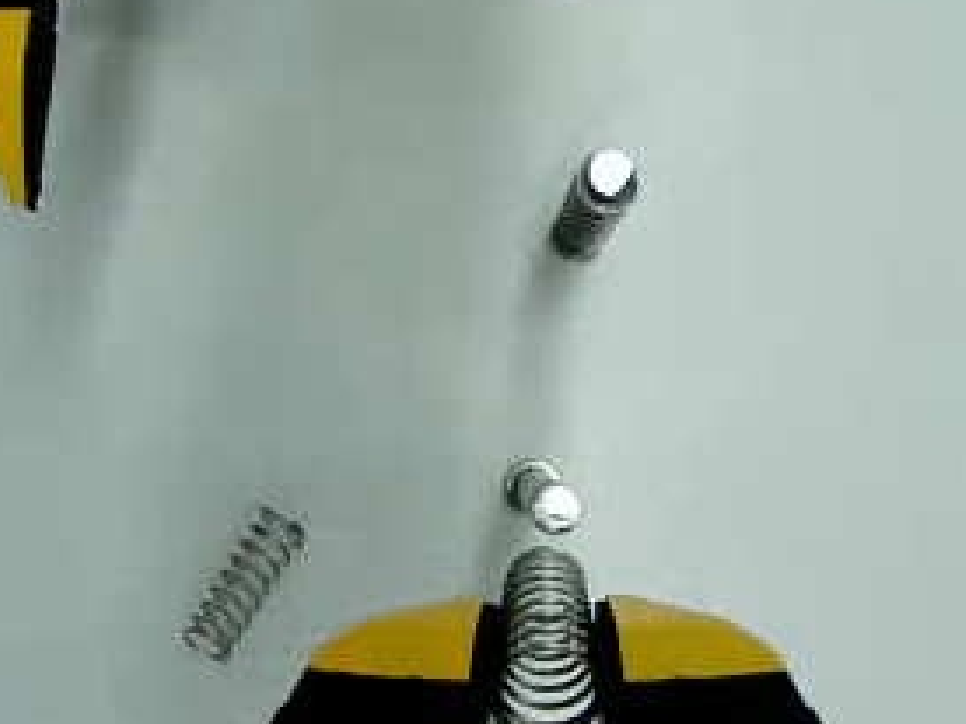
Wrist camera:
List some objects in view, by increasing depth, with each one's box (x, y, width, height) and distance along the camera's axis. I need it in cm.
- metal cylinder: [550, 150, 90, 112], 17.8 cm
- metal cylinder: [504, 458, 80, 77], 19.1 cm

